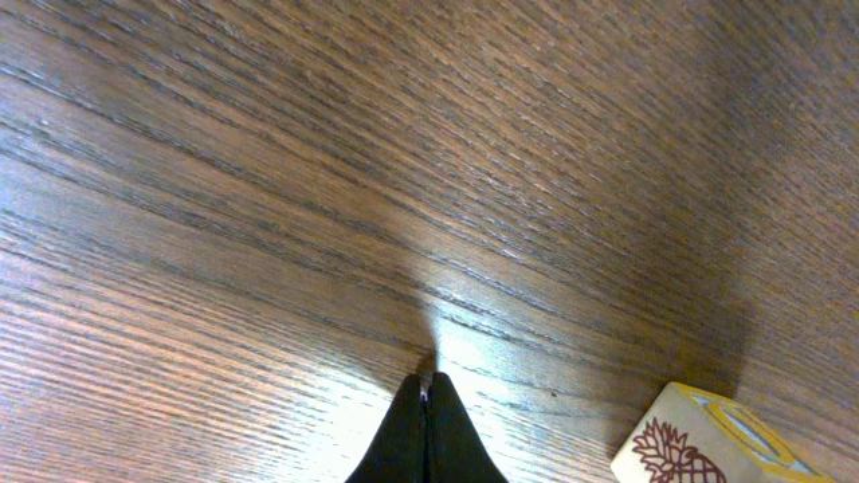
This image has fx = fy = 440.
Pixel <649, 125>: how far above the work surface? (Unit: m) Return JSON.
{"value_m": 0.000}

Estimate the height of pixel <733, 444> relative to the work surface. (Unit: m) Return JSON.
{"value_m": 0.021}

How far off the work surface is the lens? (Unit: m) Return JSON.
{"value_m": 0.079}

